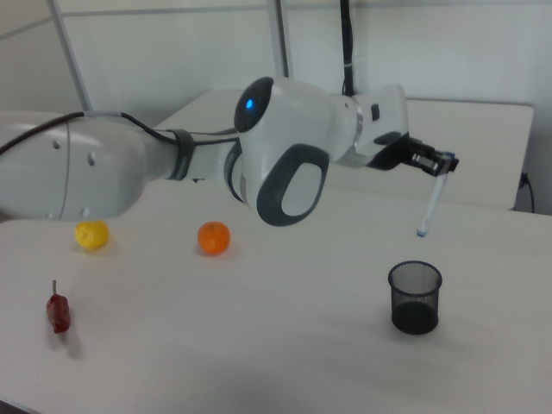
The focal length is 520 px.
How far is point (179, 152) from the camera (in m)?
0.662
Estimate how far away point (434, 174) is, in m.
0.708
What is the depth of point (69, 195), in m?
0.498
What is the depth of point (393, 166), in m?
0.710
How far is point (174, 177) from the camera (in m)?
0.678
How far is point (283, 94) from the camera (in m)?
0.586
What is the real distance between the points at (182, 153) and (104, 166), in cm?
16.8
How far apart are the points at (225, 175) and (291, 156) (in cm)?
12.6
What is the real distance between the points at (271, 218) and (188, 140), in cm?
14.8
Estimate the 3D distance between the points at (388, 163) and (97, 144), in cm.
37.8
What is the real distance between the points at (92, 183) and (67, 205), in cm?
3.4
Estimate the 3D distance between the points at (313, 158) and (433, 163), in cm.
18.9
